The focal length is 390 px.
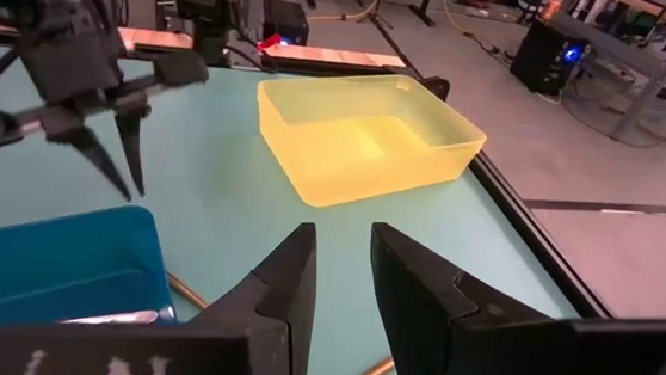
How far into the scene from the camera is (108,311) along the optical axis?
0.289 m

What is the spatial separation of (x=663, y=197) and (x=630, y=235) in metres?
0.582

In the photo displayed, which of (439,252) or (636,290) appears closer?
(439,252)

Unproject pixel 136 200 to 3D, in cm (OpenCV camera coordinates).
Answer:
(-19.9, 1.3, 38.4)

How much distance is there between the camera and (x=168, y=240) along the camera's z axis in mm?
355

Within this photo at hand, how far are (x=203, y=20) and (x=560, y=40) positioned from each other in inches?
130.39

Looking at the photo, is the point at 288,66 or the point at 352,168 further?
the point at 288,66

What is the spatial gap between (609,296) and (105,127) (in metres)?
1.883

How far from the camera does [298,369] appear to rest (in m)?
0.069

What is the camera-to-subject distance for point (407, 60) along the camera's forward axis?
126.63 inches

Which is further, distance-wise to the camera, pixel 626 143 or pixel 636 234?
pixel 626 143

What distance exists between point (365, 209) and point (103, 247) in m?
0.265

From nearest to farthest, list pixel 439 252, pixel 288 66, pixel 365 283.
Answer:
1. pixel 365 283
2. pixel 439 252
3. pixel 288 66

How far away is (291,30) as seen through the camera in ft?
6.501

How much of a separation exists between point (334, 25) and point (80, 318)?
3.769 metres

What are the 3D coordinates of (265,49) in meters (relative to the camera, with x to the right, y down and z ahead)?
(-0.124, -0.254, 0.702)

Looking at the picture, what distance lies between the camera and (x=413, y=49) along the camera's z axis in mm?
3564

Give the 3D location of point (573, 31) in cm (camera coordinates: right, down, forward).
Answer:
(191.4, -124.1, 312.1)

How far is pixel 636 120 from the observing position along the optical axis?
118.97 inches

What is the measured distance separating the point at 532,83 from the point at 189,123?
11.348ft

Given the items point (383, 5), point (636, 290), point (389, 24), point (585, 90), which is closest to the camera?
point (636, 290)

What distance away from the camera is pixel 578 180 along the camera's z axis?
2.291 metres

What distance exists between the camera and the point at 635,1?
2.765 metres
